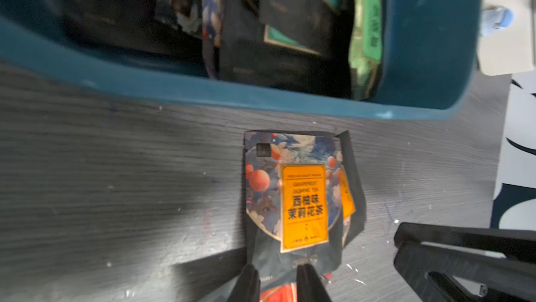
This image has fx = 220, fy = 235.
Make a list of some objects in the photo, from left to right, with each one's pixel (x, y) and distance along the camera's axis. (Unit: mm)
1. black tea packet: [293, 203], 133 mm
2. black tea packet: [353, 224], 174 mm

